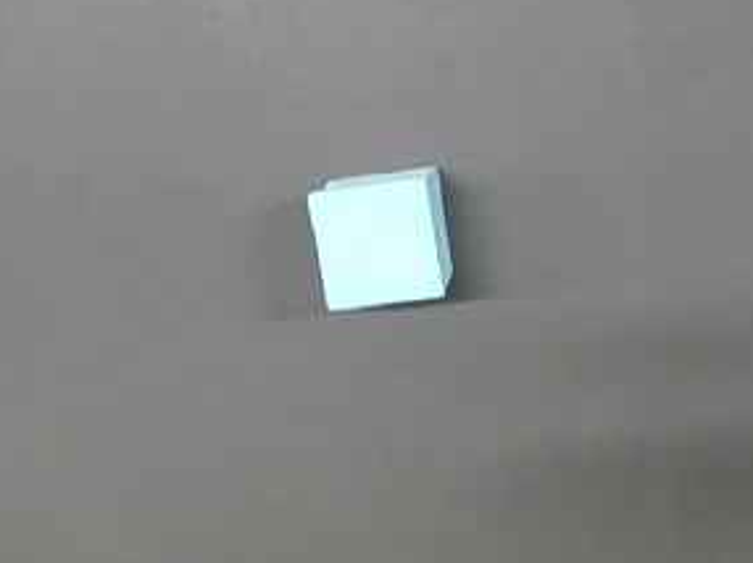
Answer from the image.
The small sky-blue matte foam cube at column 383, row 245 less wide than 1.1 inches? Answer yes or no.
no
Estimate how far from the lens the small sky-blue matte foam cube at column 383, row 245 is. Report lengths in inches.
19.5 inches
